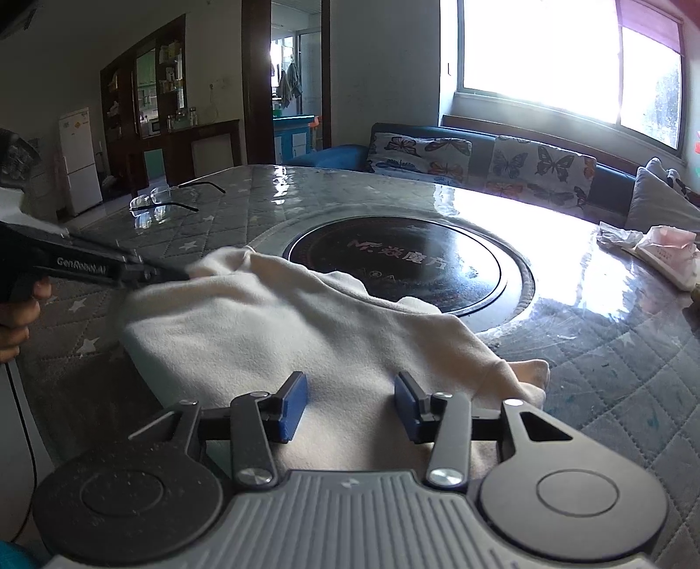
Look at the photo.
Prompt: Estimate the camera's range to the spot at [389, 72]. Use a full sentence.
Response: The spot at [389, 72] has a depth from the camera of 1.69 m.

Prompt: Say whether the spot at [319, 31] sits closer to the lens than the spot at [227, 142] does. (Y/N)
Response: N

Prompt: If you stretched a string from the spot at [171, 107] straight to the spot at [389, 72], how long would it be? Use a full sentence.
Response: The vector from the spot at [171, 107] to the spot at [389, 72] has a length of 2.49 m.

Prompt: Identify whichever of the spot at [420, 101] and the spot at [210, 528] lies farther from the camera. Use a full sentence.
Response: Of the spot at [420, 101] and the spot at [210, 528], the more remote from the camera is the spot at [420, 101].

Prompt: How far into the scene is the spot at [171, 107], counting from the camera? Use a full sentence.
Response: The distance from the camera to the spot at [171, 107] is 2.65 m.

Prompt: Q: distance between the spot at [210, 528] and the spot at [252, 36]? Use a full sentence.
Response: The distance from the spot at [210, 528] to the spot at [252, 36] is 3.02 m.

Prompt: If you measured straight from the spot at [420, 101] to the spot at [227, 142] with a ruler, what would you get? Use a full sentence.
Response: The real-world distance between the spot at [420, 101] and the spot at [227, 142] is approximately 1.74 m.

